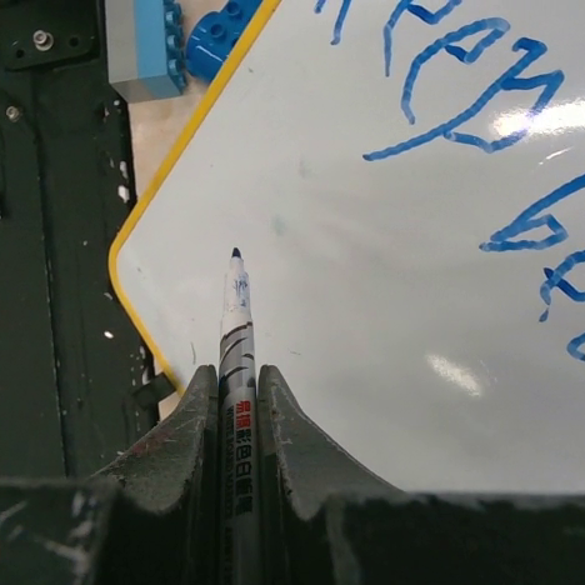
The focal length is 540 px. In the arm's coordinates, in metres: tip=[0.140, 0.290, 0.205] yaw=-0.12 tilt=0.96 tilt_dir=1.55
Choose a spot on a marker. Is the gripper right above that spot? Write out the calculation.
Marker: at (241, 534)
Where the gripper would land: (291, 364)
Gap right in the image ≈ 0.009 m, ignoring height (the point only appears left of the landing spot because of the viewpoint)
Gap up in the image ≈ -0.023 m
Image right, in the arm's axes = (cos(yaw), sin(yaw)) = (cos(-0.12), sin(-0.12)) = (0.993, -0.120)
Image up, in the arm's axes = (-sin(yaw), cos(yaw)) = (0.120, 0.993)
Move = gap right × image right + gap up × image up = 0.009 × (0.993, -0.120) + (-0.023) × (0.120, 0.993) = (0.006, -0.024) m
Goal = tip + move = (0.140, 0.290) + (0.006, -0.024) = (0.146, 0.266) m
Distance to move = √(0.006² + (-0.024)²) = 0.025 m
Lined up (within 0.02 m)? 0.025 ≥ 0.02, so no
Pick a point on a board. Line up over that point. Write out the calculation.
Board: at (485, 171)
Where the gripper would land: (291, 364)
Gap right in the image ≈ 0.074 m
Gap up in the image ≈ 0.065 m
Image right, in the arm's axes = (cos(yaw), sin(yaw)) = (cos(-0.12), sin(-0.12)) = (0.993, -0.120)
Image up, in the arm's axes = (-sin(yaw), cos(yaw)) = (0.120, 0.993)
Move = gap right × image right + gap up × image up = 0.074 × (0.993, -0.120) + 0.065 × (0.120, 0.993) = (0.081, 0.056) m
Goal = tip + move = (0.140, 0.290) + (0.081, 0.056) = (0.221, 0.346) m
Distance to move = √(0.081² + 0.056²) = 0.098 m
Lined up already (within 0.02 m)? 0.098 ≥ 0.02, so no
